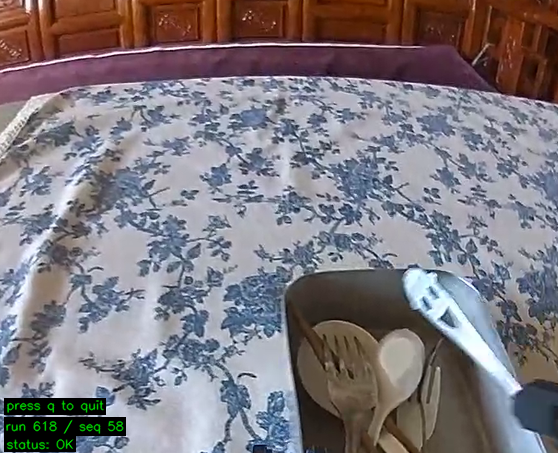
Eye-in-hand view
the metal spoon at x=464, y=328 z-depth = 11 inches
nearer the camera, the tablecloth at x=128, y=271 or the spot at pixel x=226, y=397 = the spot at pixel x=226, y=397
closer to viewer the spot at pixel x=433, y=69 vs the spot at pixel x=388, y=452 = the spot at pixel x=388, y=452
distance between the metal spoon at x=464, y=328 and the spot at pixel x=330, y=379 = 4 inches
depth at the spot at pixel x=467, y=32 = 51 inches
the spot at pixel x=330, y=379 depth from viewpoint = 11 inches
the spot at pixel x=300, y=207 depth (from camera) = 18 inches
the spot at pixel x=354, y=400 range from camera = 10 inches
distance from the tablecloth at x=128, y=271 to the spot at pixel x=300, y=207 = 6 inches
